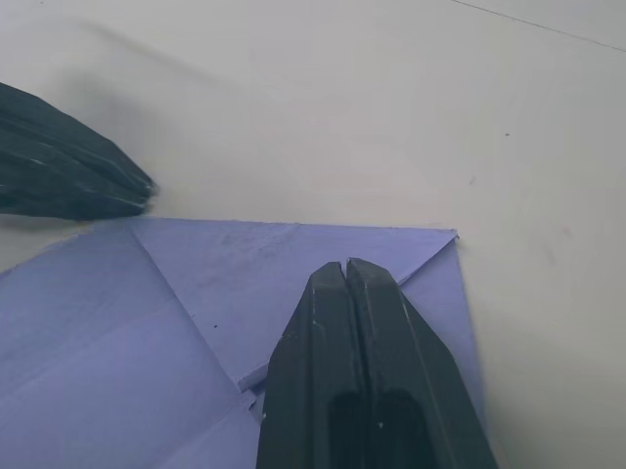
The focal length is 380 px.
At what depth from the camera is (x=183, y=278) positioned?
0.108 meters

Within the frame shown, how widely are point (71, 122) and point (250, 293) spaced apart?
0.080 m

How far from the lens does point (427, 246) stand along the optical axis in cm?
10.9

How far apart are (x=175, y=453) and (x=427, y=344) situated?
0.059 m

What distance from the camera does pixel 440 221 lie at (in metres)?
0.117

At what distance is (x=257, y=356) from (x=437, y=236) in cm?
6.1

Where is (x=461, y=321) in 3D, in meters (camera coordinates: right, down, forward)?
(0.037, 0.023, 0.096)

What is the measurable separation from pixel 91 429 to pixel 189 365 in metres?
0.025

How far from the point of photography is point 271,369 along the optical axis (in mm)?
64

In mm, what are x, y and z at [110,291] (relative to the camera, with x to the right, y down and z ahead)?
(-57, 17, 107)

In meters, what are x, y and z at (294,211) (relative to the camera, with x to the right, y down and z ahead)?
(-0.006, -0.007, 0.123)

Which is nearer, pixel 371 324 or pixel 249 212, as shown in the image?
pixel 371 324

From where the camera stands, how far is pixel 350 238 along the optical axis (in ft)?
0.370

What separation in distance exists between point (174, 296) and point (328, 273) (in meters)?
0.048

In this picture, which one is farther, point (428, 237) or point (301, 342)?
point (428, 237)

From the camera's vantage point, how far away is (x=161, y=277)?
109 mm

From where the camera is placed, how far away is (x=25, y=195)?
0.110 metres

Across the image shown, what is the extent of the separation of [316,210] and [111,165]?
0.065 m

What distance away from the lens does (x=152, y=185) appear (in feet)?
0.428

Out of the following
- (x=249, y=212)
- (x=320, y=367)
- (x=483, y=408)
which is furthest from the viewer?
(x=249, y=212)

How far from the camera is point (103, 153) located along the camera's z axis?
0.389 ft

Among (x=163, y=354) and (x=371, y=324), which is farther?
(x=163, y=354)

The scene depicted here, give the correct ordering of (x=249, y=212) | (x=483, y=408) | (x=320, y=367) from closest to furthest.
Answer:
(x=320, y=367) < (x=483, y=408) < (x=249, y=212)
